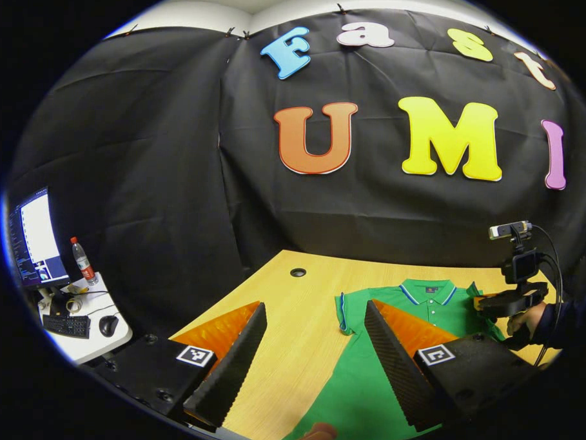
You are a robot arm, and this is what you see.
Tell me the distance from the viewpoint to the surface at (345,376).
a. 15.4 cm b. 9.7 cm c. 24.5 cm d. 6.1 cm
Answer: c
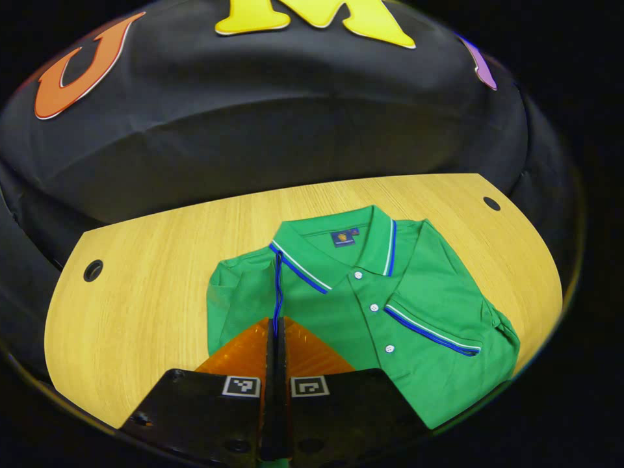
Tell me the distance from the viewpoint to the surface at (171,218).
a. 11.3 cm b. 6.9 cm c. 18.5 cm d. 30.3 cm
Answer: d
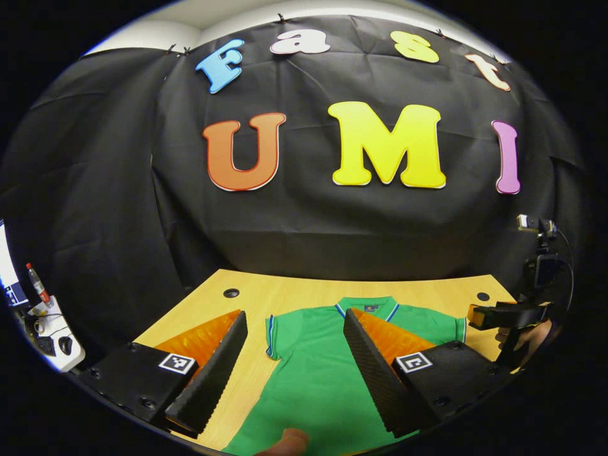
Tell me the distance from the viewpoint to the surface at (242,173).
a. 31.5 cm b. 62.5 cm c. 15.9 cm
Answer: b
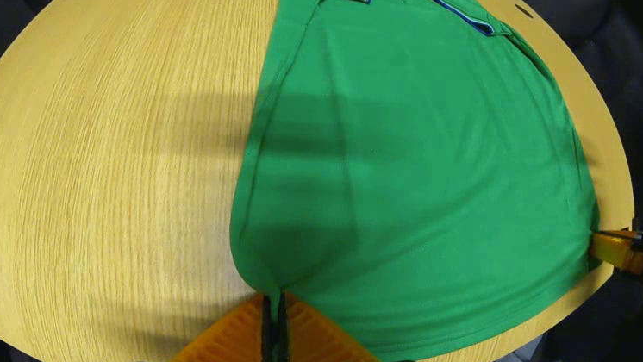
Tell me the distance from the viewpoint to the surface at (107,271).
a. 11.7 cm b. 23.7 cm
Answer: a
